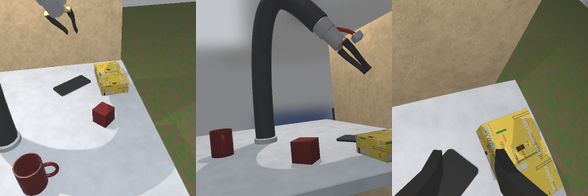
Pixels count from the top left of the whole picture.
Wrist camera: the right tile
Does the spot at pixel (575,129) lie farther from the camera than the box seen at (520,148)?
yes

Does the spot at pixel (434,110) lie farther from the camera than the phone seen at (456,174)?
yes

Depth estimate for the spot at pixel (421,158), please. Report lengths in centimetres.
29.2

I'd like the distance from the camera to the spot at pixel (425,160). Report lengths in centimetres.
29.4

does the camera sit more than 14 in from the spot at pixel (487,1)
no

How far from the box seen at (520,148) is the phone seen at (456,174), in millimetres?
136

